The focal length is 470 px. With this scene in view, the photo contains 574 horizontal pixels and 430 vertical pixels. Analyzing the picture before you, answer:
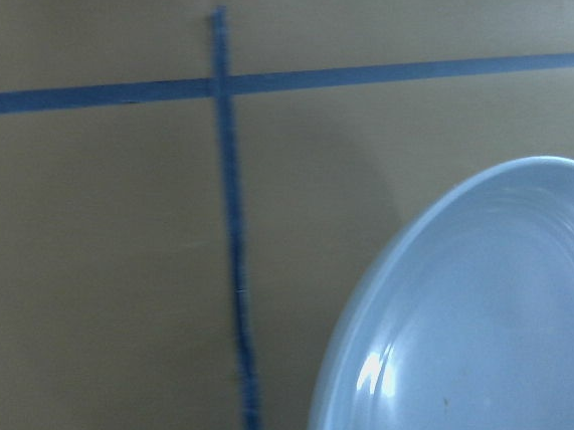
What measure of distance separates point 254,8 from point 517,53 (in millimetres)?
189

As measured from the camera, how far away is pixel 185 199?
0.239 metres

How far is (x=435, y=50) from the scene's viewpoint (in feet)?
0.972

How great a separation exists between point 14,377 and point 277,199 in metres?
0.154

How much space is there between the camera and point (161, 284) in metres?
0.236

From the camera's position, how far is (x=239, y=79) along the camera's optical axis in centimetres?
24.8

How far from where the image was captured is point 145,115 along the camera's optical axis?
0.229 m

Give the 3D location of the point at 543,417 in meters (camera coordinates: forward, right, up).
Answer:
(0.228, 0.124, -0.098)

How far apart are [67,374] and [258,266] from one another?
0.351 feet

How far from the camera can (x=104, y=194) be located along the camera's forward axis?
223 mm

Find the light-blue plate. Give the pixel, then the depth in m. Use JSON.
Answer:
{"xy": [475, 326], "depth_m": 0.218}

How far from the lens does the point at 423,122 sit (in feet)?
0.968

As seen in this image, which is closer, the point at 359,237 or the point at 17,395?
the point at 17,395

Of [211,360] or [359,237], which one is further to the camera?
[359,237]

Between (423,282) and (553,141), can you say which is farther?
(553,141)

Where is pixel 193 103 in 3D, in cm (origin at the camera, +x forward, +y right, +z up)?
(23.8, -4.8, 5.7)

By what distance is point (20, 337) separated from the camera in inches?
8.30

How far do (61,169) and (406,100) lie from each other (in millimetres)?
199
